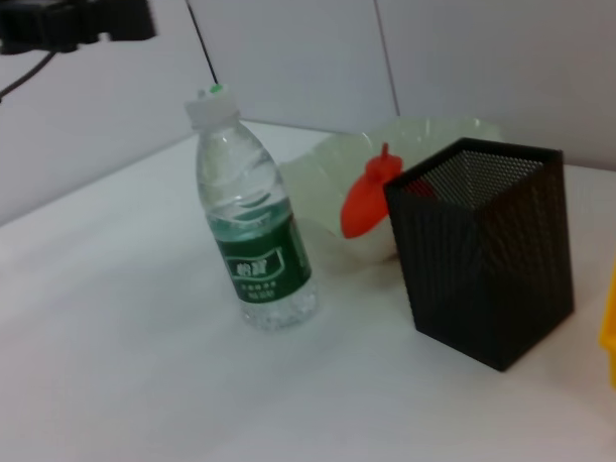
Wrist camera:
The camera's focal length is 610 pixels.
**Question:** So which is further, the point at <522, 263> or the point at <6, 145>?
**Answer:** point at <6, 145>

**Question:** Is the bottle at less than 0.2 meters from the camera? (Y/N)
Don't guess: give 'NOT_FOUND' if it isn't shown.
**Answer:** N.

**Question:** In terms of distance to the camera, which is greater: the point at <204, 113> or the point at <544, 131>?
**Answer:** point at <544, 131>

